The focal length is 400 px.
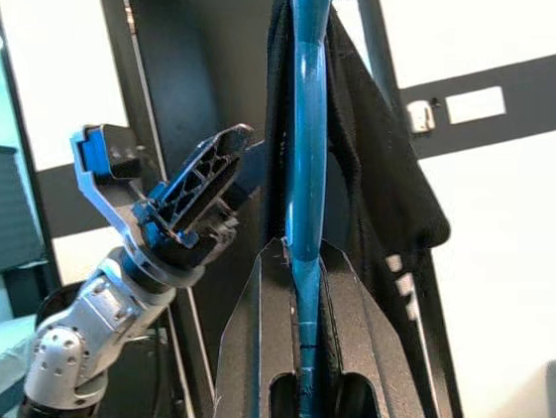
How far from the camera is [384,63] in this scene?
1.097 metres

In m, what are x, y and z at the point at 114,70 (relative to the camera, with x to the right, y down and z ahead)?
(-0.502, -0.422, 1.186)

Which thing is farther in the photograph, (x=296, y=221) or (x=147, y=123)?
(x=147, y=123)

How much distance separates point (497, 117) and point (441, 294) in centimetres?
51.4

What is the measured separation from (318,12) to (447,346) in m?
1.233

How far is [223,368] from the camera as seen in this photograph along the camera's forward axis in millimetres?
66

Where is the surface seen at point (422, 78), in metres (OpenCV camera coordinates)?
(0.399, -0.358, 1.098)

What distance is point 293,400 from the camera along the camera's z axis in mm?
65

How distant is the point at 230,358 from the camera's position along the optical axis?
0.067m

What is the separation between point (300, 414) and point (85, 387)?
0.262 metres

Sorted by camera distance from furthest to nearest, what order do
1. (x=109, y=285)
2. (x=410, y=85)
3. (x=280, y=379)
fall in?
(x=410, y=85) → (x=109, y=285) → (x=280, y=379)

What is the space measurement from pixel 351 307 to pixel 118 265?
0.695ft

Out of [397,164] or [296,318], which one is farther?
[397,164]

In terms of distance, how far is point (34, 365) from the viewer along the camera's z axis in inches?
10.46

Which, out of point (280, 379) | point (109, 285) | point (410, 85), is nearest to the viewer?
point (280, 379)

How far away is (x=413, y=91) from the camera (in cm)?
110.2

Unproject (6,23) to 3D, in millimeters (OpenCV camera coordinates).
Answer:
(-861, -587, 1209)

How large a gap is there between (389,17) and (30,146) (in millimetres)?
1155

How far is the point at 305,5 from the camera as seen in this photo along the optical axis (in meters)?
0.080

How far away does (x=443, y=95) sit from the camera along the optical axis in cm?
110.1

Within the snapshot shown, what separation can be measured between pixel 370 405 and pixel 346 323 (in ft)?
0.045

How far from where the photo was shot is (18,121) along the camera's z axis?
122.4 centimetres

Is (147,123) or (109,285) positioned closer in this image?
(109,285)
